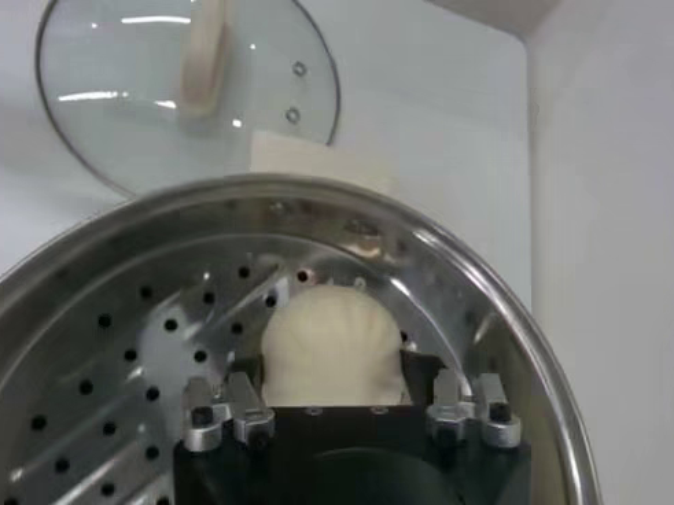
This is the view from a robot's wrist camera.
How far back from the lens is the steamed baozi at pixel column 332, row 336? 22.6 centimetres.
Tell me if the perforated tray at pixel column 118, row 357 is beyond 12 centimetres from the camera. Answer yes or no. Yes.
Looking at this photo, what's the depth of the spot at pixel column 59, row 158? 37.6 centimetres.
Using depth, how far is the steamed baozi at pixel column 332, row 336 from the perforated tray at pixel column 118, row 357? 11.1 centimetres.
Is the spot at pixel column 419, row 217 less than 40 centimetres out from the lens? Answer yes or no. Yes.
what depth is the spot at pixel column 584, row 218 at 48.7 centimetres.
